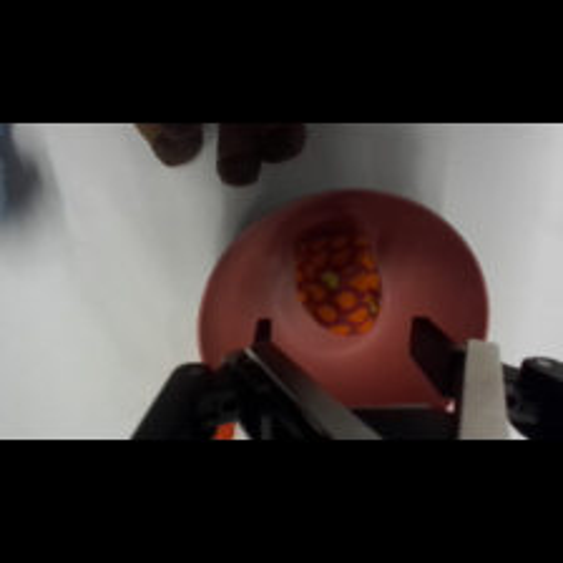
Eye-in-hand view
which one closer to camera, the red ball at pixel <338, 280> or pixel <94, 322>?
A. pixel <94, 322>
B. the red ball at pixel <338, 280>
B
What's the distance to pixel <71, 383> from the camera position?
A. 392 millimetres
B. 110 millimetres
C. 168 millimetres
D. 256 millimetres
D
What's the camera's distance to the pink bowl at pixel <245, 282>?
A. 119 millimetres
B. 353 millimetres
C. 205 millimetres
C
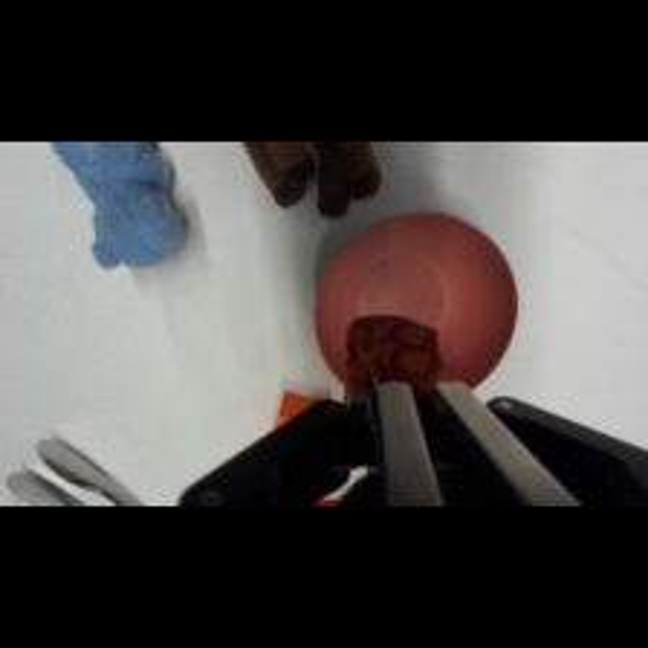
which one closer to camera, pixel <76, 444> or the pink bowl at pixel <464, 282>?
A. pixel <76, 444>
B. the pink bowl at pixel <464, 282>
B
What's the distance to pixel <339, 284> from the camera position?
A. 1139 millimetres
B. 609 millimetres
C. 174 millimetres
D. 325 millimetres
D
What's the camera's distance to pixel <452, 247>?
A. 315 millimetres
B. 957 millimetres
C. 181 millimetres
D. 549 millimetres
A
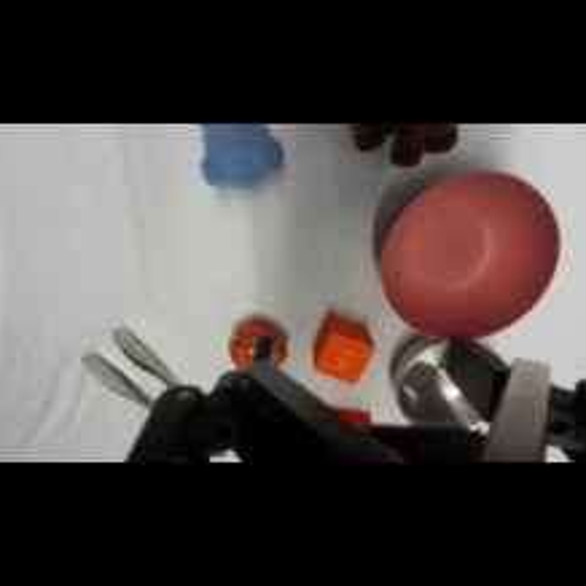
which one closer to camera, pixel <415, 143> or the bowl at pixel <469, 256>?
A. pixel <415, 143>
B. the bowl at pixel <469, 256>
A
What's the distance to pixel <506, 294> from the camera position?
A. 183 millimetres
B. 356 millimetres
B
What's the camera's distance to pixel <184, 305>?
A. 418 millimetres
B. 775 millimetres
C. 225 millimetres
A
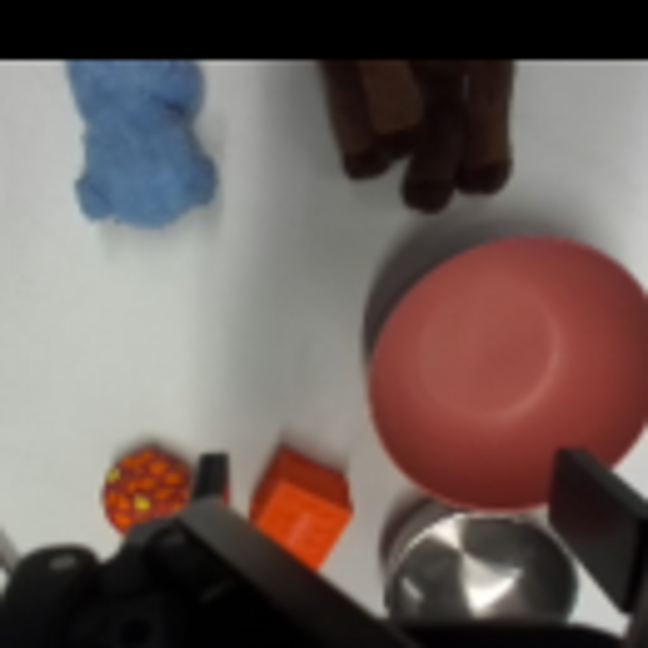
which one closer to camera, the blue soft toy at pixel <142, 142> or the steel bowl at pixel <471, 565>?
A. the blue soft toy
B. the steel bowl
A
What's the distance to the pink bowl at pixel <515, 371> from the camera position?
A. 431 millimetres
B. 274 millimetres
A
What's the camera's distance to pixel <196, 201>?
A. 166 millimetres
B. 339 millimetres
C. 1415 millimetres
D. 692 millimetres
B
